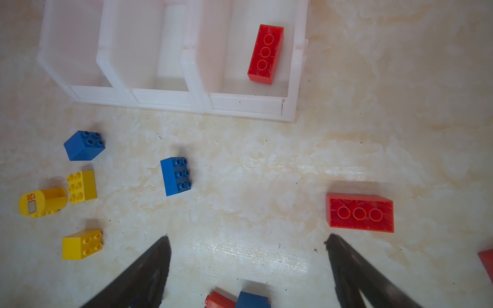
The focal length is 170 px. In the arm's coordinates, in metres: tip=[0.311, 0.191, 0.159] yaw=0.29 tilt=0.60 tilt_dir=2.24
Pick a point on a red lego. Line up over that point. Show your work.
Red lego: pixel (269, 36)
Spot straight below the gripper: (272, 196)
Offset right in the image ≈ 0.002 m
Offset up in the image ≈ 0.195 m
Image right, in the arm's axes = (cos(yaw), sin(yaw)) = (cos(0.29), sin(0.29)) = (0.958, 0.286)
Image up, in the arm's axes = (-sin(yaw), cos(yaw)) = (-0.286, 0.958)
Move = offset right * image right + offset up * image up = 0.002 * (0.958, 0.286) + 0.195 * (-0.286, 0.958) = (-0.054, 0.187) m
Goal = tip + move = (0.311, 0.191) + (-0.054, 0.187) = (0.257, 0.378) m
Length of the move = sqrt((-0.054)^2 + 0.187^2) = 0.195 m
Lined up to begin with (within 0.02 m)? 0.195 >= 0.02, so no
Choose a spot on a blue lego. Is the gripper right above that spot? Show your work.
Blue lego: pixel (84, 144)
Spot straight below the gripper: (272, 196)
Offset right in the image ≈ -0.299 m
Offset up in the image ≈ 0.072 m
Image right, in the arm's axes = (cos(yaw), sin(yaw)) = (cos(0.29), sin(0.29)) = (0.958, 0.286)
Image up, in the arm's axes = (-sin(yaw), cos(yaw)) = (-0.286, 0.958)
Move = offset right * image right + offset up * image up = -0.299 * (0.958, 0.286) + 0.072 * (-0.286, 0.958) = (-0.307, -0.017) m
Goal = tip + move = (0.311, 0.191) + (-0.307, -0.017) = (0.004, 0.174) m
Length of the move = sqrt((-0.307)^2 + (-0.017)^2) = 0.307 m
Lined up (within 0.02 m)? 0.307 >= 0.02, so no
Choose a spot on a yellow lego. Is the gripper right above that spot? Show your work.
Yellow lego: pixel (81, 244)
Spot straight below the gripper: (272, 196)
Offset right in the image ≈ -0.298 m
Offset up in the image ≈ -0.074 m
Image right, in the arm's axes = (cos(yaw), sin(yaw)) = (cos(0.29), sin(0.29)) = (0.958, 0.286)
Image up, in the arm's axes = (-sin(yaw), cos(yaw)) = (-0.286, 0.958)
Move = offset right * image right + offset up * image up = -0.298 * (0.958, 0.286) + (-0.074) * (-0.286, 0.958) = (-0.264, -0.156) m
Goal = tip + move = (0.311, 0.191) + (-0.264, -0.156) = (0.047, 0.035) m
Length of the move = sqrt((-0.264)^2 + (-0.156)^2) = 0.307 m
Lined up (within 0.02 m)? 0.307 >= 0.02, so no
